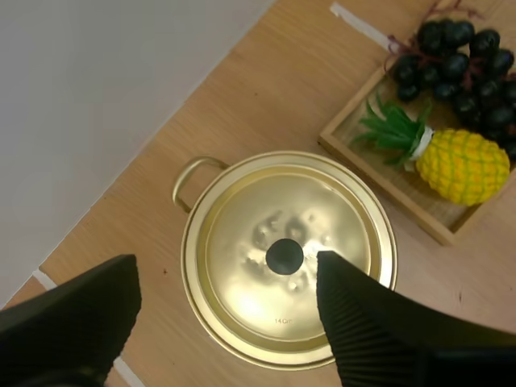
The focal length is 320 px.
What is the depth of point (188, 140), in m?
0.35
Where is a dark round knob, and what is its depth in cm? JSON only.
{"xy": [284, 257], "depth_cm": 22.6}
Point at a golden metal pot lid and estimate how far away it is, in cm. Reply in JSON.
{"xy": [280, 207], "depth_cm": 25.5}
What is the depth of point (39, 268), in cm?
35.7
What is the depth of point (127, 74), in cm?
26.8
